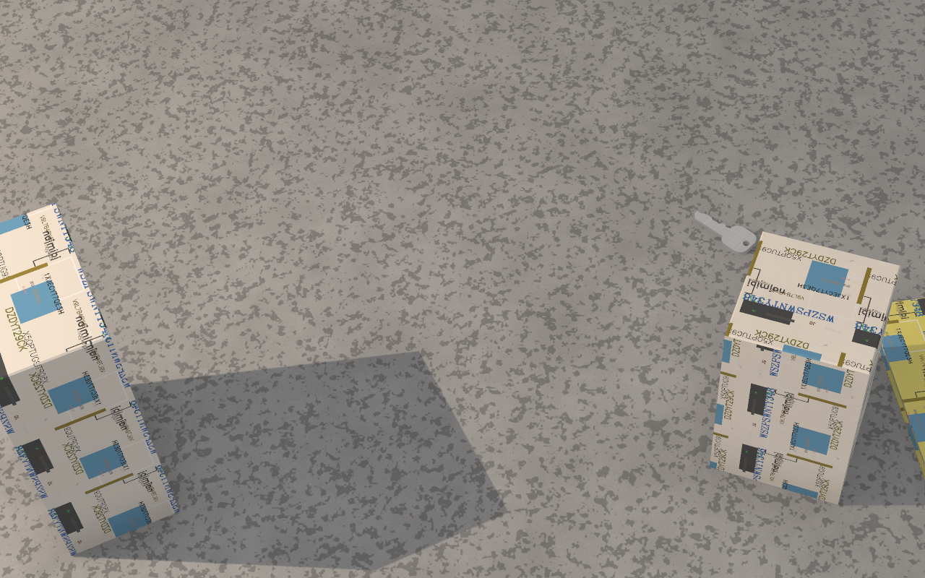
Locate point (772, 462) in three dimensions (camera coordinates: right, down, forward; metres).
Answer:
(0.166, 0.092, 0.838)

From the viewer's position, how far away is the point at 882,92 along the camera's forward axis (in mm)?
1036

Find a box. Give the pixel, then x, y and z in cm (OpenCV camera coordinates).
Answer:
(800, 365), at (16.5, 3.7, 76.5)

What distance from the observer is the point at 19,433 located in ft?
2.504

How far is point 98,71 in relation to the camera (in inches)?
43.10

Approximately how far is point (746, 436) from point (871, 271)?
11.0 cm

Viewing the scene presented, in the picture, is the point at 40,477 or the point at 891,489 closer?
the point at 40,477

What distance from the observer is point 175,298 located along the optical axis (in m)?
0.964

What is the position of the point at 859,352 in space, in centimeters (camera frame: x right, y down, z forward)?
(19.2, 3.1, 75.8)

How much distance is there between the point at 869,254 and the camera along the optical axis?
3.122ft

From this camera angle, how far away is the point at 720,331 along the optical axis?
92.2 cm

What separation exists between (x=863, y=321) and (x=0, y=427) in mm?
490

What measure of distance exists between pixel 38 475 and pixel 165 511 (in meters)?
0.090

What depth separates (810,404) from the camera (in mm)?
787

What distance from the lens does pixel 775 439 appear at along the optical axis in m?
0.821

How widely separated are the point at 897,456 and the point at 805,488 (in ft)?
0.195

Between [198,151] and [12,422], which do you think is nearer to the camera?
[12,422]

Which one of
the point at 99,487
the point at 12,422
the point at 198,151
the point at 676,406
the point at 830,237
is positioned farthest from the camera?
the point at 198,151
